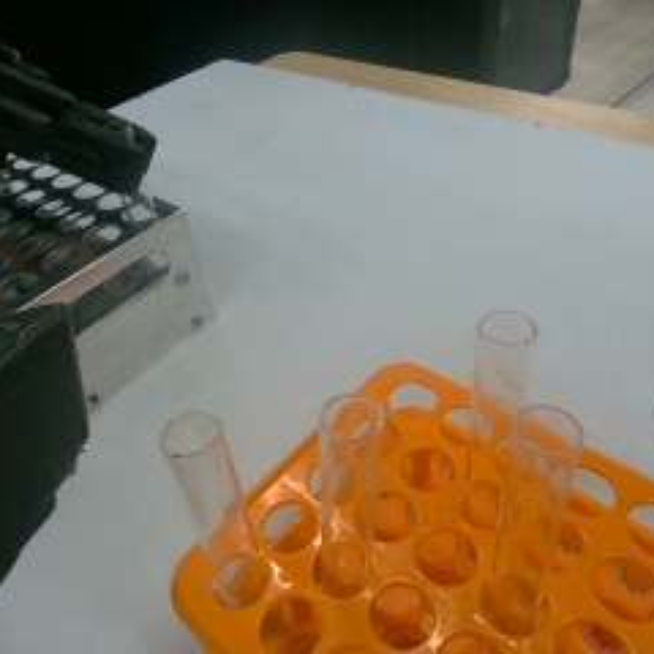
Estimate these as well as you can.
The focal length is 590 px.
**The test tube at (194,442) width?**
~1.2 cm

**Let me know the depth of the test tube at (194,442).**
~14.3 cm

